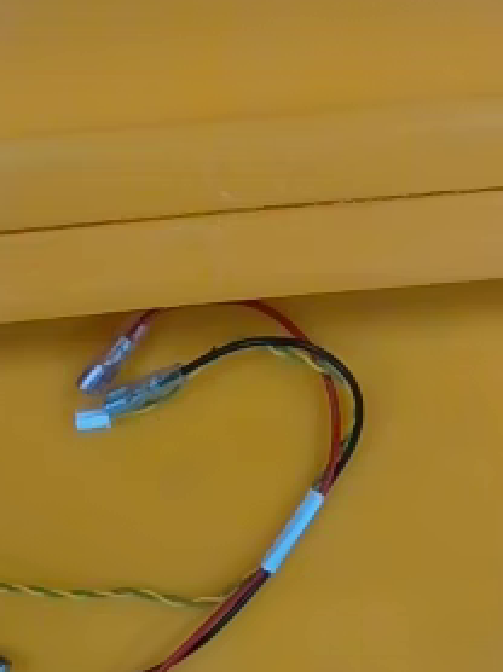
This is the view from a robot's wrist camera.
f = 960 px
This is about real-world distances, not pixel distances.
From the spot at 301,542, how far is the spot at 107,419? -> 5.8 centimeters
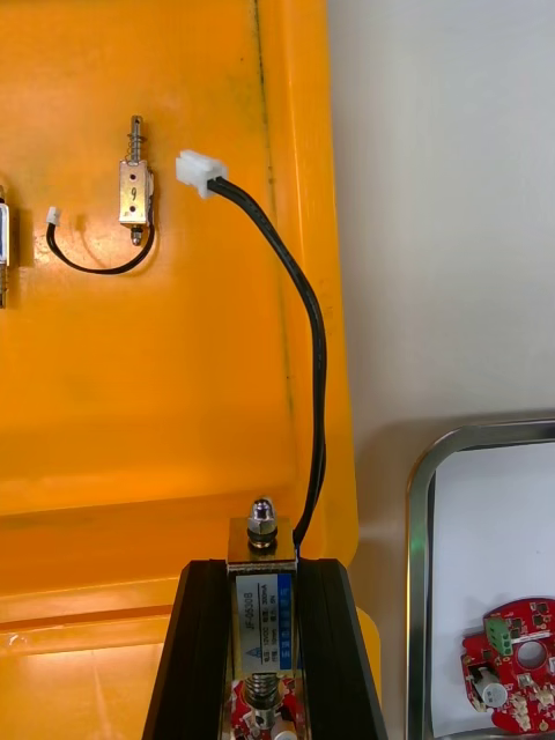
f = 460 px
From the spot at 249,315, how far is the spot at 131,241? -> 7.4 centimeters
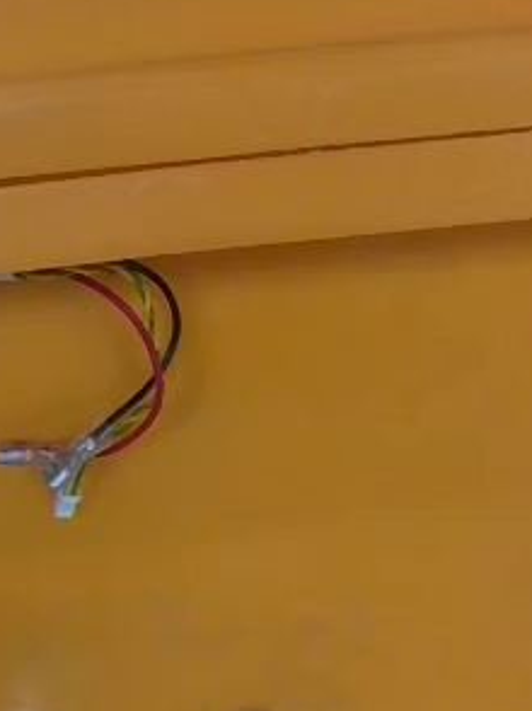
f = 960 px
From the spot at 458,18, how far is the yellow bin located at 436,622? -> 15.7 centimeters
